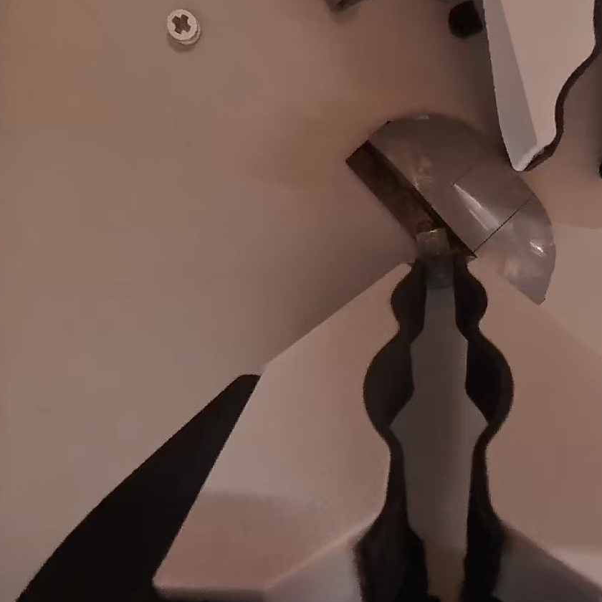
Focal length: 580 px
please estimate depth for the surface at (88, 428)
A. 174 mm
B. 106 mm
A.
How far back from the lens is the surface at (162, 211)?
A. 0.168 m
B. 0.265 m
A.
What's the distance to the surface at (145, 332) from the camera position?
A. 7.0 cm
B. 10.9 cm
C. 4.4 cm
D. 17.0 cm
D.
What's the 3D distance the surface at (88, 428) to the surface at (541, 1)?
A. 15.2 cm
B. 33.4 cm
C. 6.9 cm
A.
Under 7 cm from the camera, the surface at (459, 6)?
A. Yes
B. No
B.
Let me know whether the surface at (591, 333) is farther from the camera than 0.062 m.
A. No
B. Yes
B.
